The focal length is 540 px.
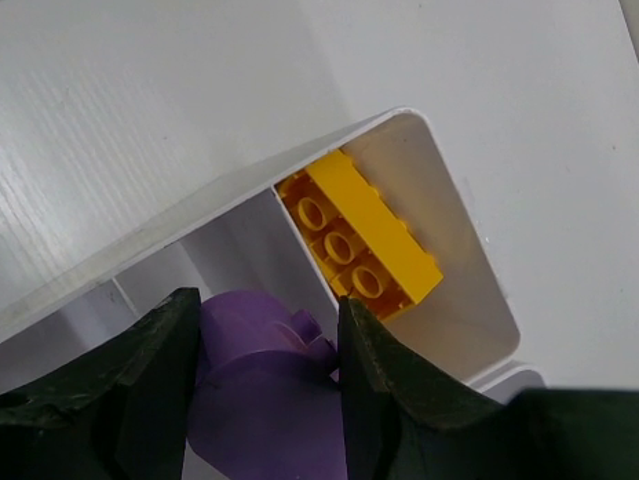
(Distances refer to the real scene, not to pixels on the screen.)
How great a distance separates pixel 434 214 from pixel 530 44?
0.290 meters

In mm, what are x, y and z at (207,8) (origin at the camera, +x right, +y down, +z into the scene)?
(-57, -118, 274)

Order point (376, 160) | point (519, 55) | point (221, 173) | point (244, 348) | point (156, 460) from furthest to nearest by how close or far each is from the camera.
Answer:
point (519, 55) > point (221, 173) > point (376, 160) > point (244, 348) > point (156, 460)

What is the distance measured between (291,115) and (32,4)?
0.440ft

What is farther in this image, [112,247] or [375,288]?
[112,247]

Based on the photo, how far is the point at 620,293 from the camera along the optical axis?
46.9 centimetres

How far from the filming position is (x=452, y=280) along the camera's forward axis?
197 millimetres

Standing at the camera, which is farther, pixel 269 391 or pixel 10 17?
pixel 10 17

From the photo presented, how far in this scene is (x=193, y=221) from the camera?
0.536 feet

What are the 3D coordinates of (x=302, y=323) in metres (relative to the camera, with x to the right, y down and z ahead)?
(-0.005, 0.022, 0.142)

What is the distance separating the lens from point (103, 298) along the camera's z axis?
0.240 m

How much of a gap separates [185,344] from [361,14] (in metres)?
0.261

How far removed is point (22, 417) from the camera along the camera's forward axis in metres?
0.062

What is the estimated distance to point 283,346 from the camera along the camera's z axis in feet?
0.431

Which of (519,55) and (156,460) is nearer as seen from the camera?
(156,460)

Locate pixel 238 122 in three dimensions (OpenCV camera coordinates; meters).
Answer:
(-0.042, -0.061, 0.280)

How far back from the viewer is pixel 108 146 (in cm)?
24.4

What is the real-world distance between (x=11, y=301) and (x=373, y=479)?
0.192m

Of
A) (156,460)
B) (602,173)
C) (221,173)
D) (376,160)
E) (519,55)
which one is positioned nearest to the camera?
(156,460)

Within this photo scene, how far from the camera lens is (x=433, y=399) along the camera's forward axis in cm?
7.8

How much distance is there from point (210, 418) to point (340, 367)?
3.5 cm

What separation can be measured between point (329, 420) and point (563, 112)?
376 mm

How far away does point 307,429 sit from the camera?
14.1 cm
